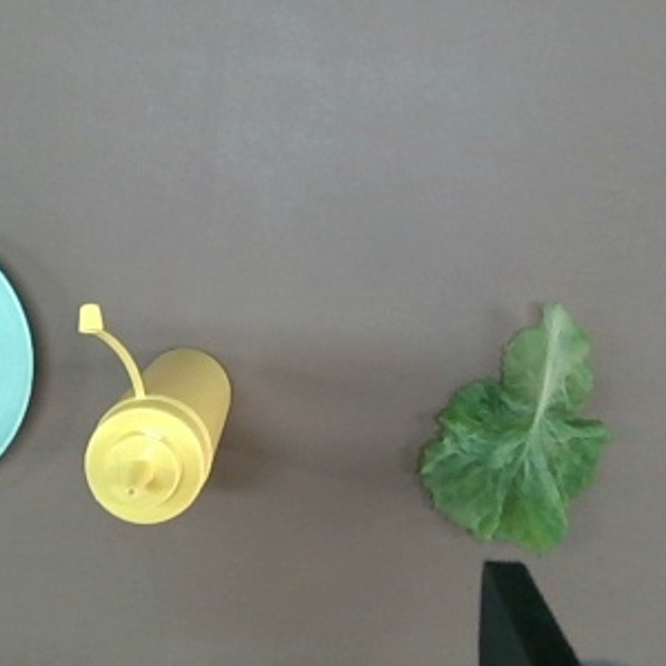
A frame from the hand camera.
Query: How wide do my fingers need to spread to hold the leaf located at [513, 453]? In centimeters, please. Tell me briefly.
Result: The breadth of the leaf located at [513, 453] is about 10.6 cm.
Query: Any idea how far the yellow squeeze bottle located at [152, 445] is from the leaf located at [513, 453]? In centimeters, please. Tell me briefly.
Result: The yellow squeeze bottle located at [152, 445] and the leaf located at [513, 453] are 27.0 cm apart.
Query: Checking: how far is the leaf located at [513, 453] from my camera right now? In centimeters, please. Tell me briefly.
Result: Looking through the camera, the leaf located at [513, 453] is about 58.0 cm away.
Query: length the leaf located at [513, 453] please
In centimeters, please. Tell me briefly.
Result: At full length, the leaf located at [513, 453] measures close to 15.7 cm.
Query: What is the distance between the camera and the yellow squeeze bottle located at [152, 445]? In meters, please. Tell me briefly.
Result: From the lens, the yellow squeeze bottle located at [152, 445] is about 0.425 m away.
